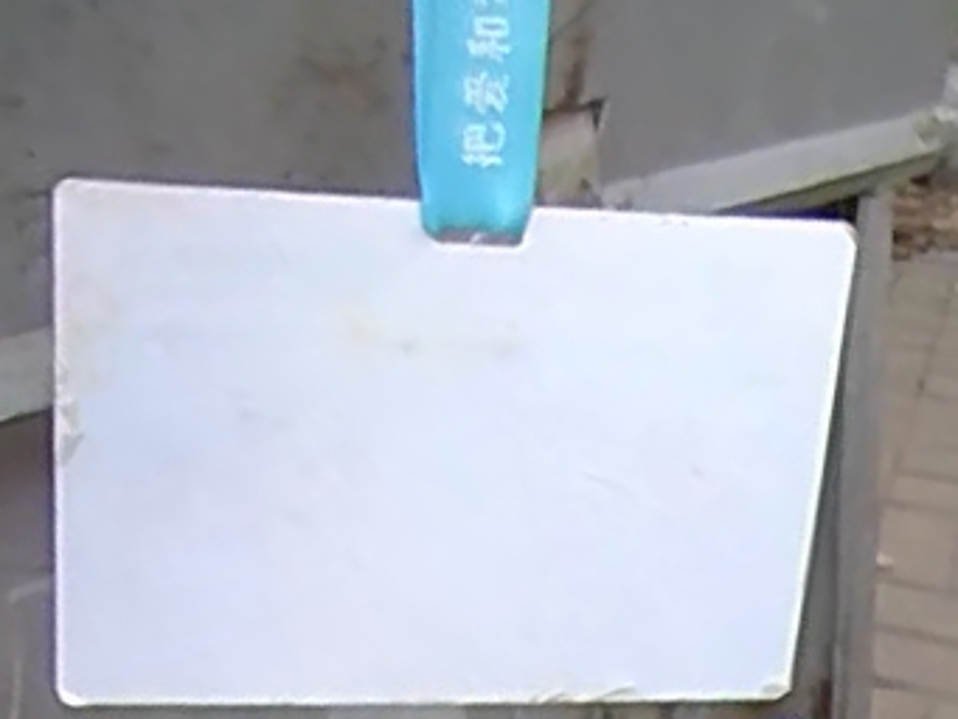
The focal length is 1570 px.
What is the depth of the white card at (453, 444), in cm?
28.4
